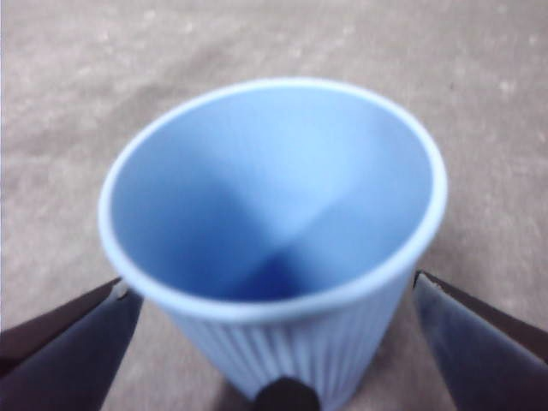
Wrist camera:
Work out how much the end effector should move sideways and vertically to point at the cup. Answer in cm.
0.3 cm to the left, then 1.5 cm up
I'd like the distance from the camera to the cup. Answer in cm.
~15.0 cm
